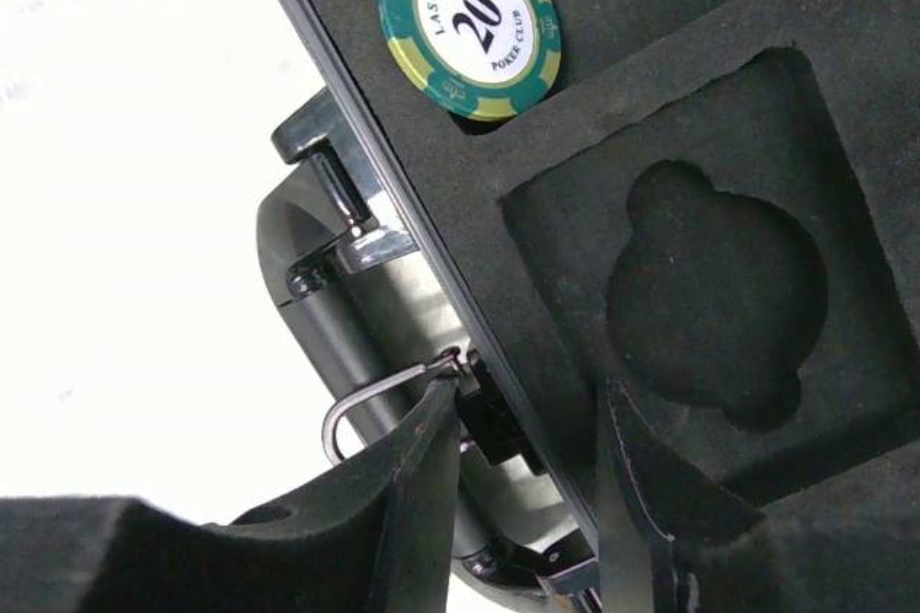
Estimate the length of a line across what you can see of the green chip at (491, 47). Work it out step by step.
True span ≈ 3.4 cm
Opposite edges: (390, 47), (561, 47)
Apparent span = 561 - 390 = 171 px
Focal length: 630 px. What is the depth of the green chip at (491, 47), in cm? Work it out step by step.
Depth = focal length * true span / apparent span = 630 * 3.4 / 171 = 12.5 cm
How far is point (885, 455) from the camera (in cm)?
14.6
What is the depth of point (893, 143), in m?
0.13
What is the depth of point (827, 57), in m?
0.12
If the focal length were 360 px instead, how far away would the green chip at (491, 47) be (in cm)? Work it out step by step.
Depth = focal length * true span / apparent span = 360 * 3.4 / 171 = 7.2 cm
